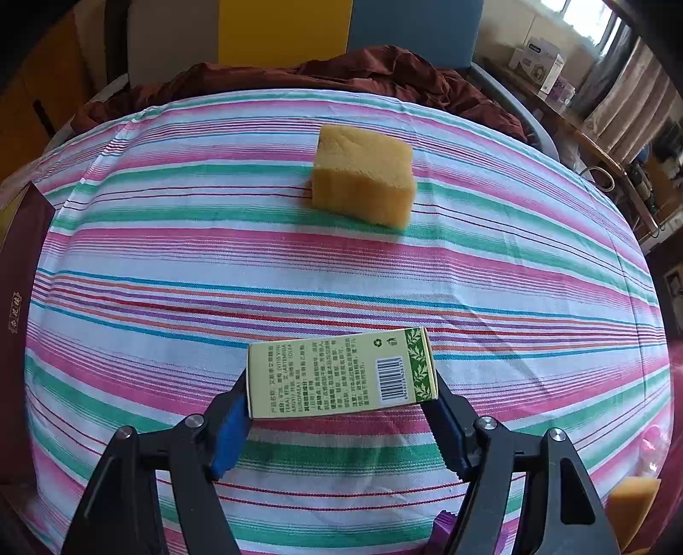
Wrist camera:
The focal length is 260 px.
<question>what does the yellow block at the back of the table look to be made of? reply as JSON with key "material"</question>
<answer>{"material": "sponge foam"}</answer>
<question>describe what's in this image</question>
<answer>A black two-fingered gripper holds a small pale green box with Chinese text over a striped cloth, with a yellow sponge-like block further back and chairs behind.</answer>
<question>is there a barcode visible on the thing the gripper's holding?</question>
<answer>Yes, there is.</answer>
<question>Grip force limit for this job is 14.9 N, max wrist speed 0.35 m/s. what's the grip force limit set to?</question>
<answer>14.9 N</answer>
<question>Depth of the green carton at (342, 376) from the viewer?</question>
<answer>about 0.092 meters</answer>
